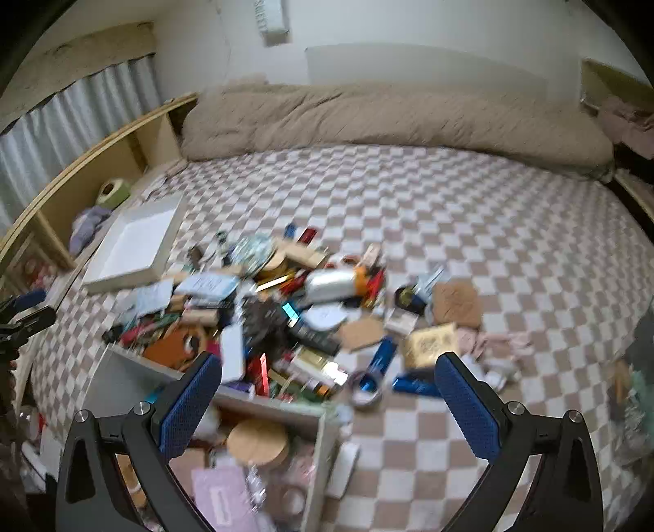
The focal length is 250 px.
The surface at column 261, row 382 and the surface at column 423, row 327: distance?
Somewhere around 23.6 cm.
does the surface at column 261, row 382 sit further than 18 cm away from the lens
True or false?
true
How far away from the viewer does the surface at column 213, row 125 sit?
The camera is 81.8 cm from the surface at column 213, row 125.
